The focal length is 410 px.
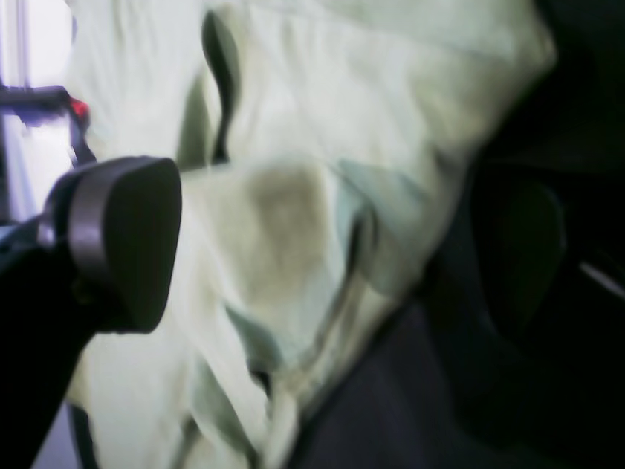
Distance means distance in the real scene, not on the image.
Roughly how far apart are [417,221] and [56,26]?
1.103 feet

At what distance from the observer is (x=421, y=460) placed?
0.13 meters

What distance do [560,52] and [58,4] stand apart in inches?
13.75

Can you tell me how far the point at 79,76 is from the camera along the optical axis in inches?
11.68

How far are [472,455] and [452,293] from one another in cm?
4.6

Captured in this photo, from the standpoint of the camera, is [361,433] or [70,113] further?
[70,113]

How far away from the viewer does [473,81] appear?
9.1 cm

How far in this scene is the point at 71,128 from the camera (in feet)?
1.16

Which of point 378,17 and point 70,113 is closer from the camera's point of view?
point 378,17

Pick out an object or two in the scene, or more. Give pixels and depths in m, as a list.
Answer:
- T-shirt (305, 118): 0.132 m

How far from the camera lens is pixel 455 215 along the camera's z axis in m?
0.11

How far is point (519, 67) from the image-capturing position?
3.39 inches

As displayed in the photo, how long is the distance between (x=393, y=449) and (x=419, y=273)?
0.06m

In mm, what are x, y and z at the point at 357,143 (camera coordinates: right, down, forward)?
(13, -27, 120)

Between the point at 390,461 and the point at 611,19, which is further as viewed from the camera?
the point at 390,461

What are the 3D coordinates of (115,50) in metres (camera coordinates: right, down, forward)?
(-0.122, -0.115, 0.252)

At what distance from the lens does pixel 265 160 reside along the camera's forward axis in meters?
0.14

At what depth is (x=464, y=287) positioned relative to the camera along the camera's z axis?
0.366ft
